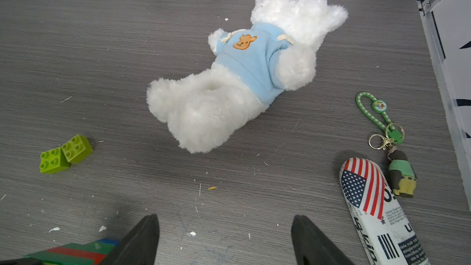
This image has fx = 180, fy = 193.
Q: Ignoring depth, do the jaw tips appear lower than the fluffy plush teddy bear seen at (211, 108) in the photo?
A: yes
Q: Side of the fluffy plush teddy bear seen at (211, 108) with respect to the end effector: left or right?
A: left
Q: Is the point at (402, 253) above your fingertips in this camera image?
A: no
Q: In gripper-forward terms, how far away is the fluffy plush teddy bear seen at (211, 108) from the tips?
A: 107 mm
